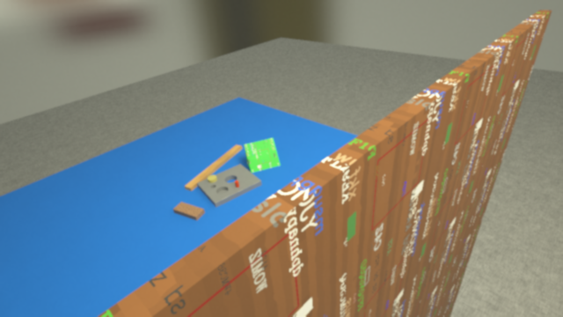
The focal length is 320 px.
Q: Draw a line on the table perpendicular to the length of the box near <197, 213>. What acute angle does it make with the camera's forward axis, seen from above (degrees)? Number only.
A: 28
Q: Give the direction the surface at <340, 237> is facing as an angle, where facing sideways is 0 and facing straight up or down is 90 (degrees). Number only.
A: 0
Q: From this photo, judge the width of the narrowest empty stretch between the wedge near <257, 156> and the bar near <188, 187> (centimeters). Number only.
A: 6.9
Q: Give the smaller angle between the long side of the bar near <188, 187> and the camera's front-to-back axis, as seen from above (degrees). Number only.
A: 33
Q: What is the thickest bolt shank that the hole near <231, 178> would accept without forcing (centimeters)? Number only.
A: 3.5
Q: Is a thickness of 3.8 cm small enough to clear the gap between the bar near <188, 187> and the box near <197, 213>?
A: Yes.
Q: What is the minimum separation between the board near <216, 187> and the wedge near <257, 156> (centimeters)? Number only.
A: 1.0
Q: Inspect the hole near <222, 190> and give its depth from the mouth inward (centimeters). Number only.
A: 1.2
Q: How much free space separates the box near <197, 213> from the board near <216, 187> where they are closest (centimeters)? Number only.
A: 3.1
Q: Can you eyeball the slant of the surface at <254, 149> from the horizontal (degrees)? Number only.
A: 52
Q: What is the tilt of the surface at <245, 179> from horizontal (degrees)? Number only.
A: 0
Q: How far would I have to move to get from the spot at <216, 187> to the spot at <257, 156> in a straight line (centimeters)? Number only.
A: 16.0
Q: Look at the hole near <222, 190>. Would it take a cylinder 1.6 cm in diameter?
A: Yes.
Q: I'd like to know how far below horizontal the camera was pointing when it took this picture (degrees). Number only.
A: 32
